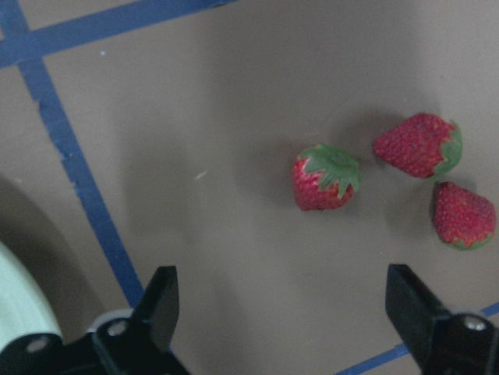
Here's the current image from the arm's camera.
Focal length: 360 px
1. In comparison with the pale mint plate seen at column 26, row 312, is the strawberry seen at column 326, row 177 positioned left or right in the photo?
Right
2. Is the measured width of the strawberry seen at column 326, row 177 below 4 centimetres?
Yes
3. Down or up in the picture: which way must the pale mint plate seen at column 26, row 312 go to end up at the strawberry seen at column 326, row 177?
Up
